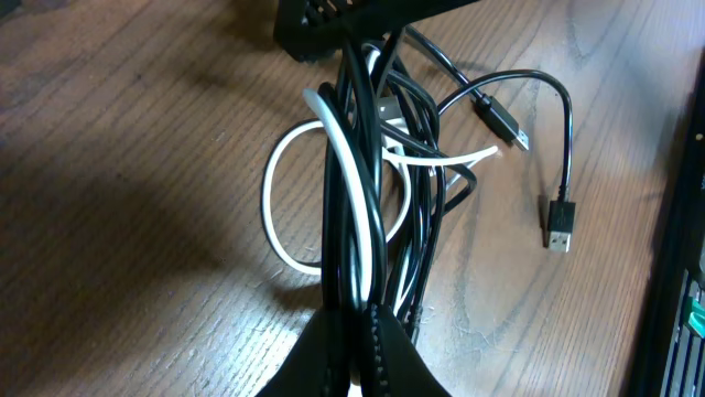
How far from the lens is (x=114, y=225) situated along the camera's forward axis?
126 millimetres

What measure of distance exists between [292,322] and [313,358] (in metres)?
0.093

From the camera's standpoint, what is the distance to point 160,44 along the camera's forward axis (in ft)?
0.458

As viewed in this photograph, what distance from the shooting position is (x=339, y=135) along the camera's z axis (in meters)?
0.089

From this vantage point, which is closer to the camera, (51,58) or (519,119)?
(51,58)

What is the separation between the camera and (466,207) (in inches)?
8.22

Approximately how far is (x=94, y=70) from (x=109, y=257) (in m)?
0.068

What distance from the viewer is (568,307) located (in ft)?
0.809

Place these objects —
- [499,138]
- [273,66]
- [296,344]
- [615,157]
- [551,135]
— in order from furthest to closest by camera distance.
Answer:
[615,157] > [551,135] > [499,138] > [273,66] > [296,344]

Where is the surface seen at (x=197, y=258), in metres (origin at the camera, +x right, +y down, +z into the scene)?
(-0.061, 0.023, 0.138)

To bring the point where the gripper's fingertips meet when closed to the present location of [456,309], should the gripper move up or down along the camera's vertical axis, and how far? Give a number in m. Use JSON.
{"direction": "down", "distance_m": 0.027}

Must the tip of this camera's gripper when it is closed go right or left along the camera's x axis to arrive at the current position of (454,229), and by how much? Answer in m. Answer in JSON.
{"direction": "right", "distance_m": 0.057}

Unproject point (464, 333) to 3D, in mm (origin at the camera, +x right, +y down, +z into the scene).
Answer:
(61, 75, 198)

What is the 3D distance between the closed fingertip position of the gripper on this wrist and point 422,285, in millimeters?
88

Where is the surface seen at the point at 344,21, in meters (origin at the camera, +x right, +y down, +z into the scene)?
(-0.004, -0.058, 0.117)

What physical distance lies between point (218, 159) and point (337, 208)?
3.05 inches

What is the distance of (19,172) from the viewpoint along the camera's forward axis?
116mm

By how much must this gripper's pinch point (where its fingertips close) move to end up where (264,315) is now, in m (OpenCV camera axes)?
(-0.036, 0.015, 0.053)

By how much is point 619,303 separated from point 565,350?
3.05 inches

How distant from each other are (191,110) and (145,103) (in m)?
0.016

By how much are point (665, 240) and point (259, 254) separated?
1.187 ft

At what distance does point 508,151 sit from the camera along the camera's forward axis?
0.232m

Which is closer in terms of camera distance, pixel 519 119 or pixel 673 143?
pixel 519 119

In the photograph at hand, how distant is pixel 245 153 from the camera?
0.151m

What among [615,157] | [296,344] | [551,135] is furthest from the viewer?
[615,157]

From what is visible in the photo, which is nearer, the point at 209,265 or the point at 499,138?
the point at 209,265

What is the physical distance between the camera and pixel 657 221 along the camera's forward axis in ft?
1.052
